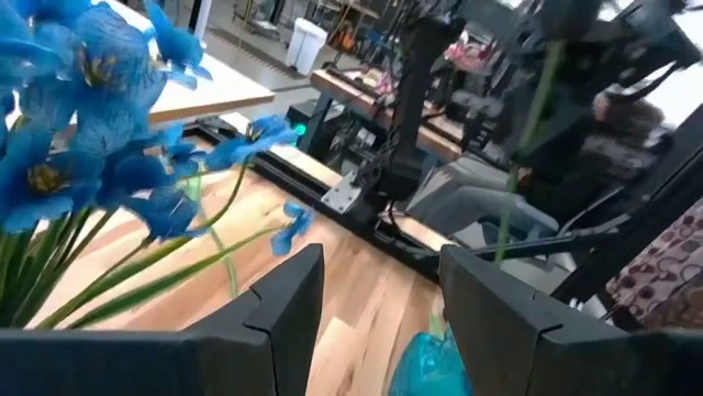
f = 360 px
**Question:** Please compute the straight-line distance between the surface at (131, 107) and the surface at (420, 367). Roughly is fine.
**Answer:** about 34 centimetres

**Question:** So how far away from us is the surface at (415, 206) in this picture? Roughly is fine.
**Answer:** about 218 centimetres

**Question:** whats closer to the camera the surface at (314, 309) or the surface at (534, 135)
**Answer:** the surface at (314, 309)

**Question:** How far is the surface at (314, 309) from the surface at (415, 206)? Roughly is fine.
**Answer:** about 213 centimetres

**Question:** Which is the more faraway one, the surface at (131, 107) or the surface at (549, 304)?
**Answer:** the surface at (131, 107)

**Question:** Please identify which of the surface at (420, 367) and the surface at (570, 244) is nearest the camera.
**Answer:** the surface at (420, 367)

